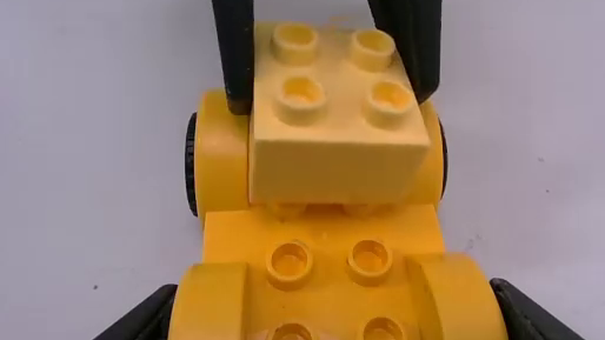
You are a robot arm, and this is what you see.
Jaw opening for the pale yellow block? approx. 3.2 centimeters
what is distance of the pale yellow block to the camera approx. 8.4 centimeters
